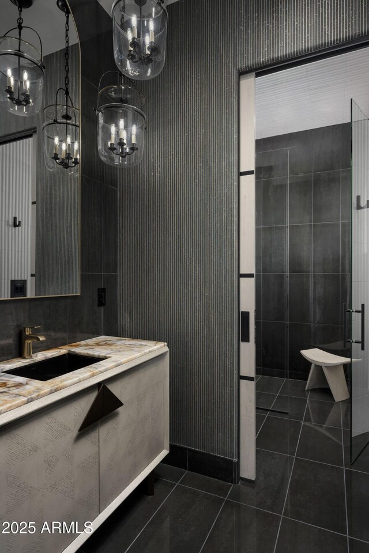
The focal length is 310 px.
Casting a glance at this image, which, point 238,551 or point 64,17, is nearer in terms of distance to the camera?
point 238,551

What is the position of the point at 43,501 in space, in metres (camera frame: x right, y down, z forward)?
(-0.48, 0.76, 1.06)

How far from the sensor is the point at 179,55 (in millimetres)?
2086

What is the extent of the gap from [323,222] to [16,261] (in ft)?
6.72

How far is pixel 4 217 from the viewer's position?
4.83 ft

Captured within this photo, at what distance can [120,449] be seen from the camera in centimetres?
148

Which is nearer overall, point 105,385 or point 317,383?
point 105,385

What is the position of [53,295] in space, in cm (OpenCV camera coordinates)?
(-73, 11, 175)

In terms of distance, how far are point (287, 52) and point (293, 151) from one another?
27.7 inches

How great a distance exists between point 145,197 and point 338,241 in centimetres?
145

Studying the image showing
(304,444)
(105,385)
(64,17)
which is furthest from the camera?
(304,444)

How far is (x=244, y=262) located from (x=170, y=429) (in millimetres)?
1213

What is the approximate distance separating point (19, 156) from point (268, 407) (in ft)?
7.67

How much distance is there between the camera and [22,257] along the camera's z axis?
5.14ft

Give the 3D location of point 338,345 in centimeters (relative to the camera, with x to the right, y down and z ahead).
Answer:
(113, 51, 231)

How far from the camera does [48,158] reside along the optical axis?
1712 mm

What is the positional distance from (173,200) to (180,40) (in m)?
1.06

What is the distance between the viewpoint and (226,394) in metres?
1.91

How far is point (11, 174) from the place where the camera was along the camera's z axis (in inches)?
59.4

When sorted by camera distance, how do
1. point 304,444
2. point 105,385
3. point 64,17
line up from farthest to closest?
point 304,444 > point 64,17 > point 105,385

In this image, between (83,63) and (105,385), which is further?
(83,63)

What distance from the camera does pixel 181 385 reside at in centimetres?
206

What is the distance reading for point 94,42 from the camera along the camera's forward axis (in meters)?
2.11
